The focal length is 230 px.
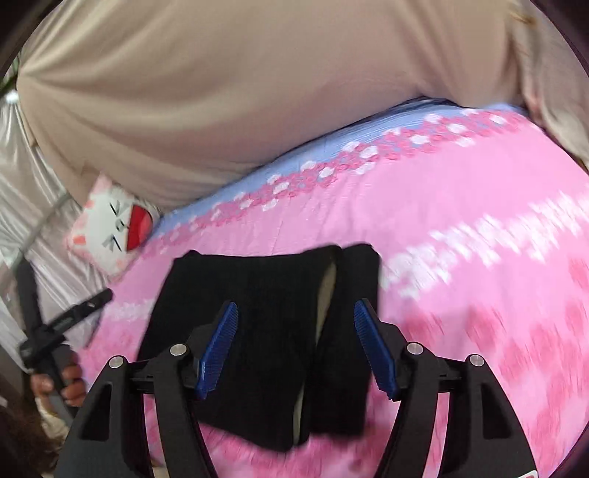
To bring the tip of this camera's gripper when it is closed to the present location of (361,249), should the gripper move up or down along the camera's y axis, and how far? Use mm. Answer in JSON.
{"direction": "up", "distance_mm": 34}

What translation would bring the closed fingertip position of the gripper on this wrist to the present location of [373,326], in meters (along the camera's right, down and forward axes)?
(0.032, -0.002, -0.039)

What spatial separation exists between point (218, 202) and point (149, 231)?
42.9 cm

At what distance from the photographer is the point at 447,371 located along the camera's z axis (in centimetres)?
6.3

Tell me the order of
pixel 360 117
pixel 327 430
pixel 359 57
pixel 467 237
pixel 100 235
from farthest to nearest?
pixel 100 235 → pixel 360 117 → pixel 359 57 → pixel 467 237 → pixel 327 430

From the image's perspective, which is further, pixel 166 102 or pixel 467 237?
pixel 166 102

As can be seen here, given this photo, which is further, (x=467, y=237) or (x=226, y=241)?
(x=226, y=241)

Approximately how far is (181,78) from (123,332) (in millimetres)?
616

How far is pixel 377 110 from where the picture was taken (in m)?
0.423

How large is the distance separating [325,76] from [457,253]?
37.7 cm

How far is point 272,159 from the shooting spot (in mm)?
582

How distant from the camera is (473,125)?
1.005ft

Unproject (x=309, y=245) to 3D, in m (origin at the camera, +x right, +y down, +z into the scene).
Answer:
(0.019, -0.002, 0.323)

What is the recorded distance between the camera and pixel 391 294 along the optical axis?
0.696 ft

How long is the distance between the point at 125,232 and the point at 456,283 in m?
0.978

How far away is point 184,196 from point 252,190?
314 millimetres

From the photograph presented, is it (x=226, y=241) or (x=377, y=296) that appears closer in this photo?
(x=377, y=296)

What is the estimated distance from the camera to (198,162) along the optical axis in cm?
56.4

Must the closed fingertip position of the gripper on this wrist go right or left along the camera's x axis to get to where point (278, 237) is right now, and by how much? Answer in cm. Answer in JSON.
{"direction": "left", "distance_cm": 3.0}

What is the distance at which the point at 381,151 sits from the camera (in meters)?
0.392

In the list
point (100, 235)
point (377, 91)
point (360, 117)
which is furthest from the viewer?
point (100, 235)

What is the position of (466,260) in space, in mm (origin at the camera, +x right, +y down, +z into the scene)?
(175, 14, 187)

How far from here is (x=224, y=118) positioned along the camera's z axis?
0.417 metres

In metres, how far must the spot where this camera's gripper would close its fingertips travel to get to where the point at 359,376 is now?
0.095

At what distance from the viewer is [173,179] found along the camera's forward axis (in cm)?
63.1

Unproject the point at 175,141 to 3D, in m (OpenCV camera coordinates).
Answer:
(-0.299, -0.263, 0.467)

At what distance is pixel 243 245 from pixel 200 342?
33.5cm
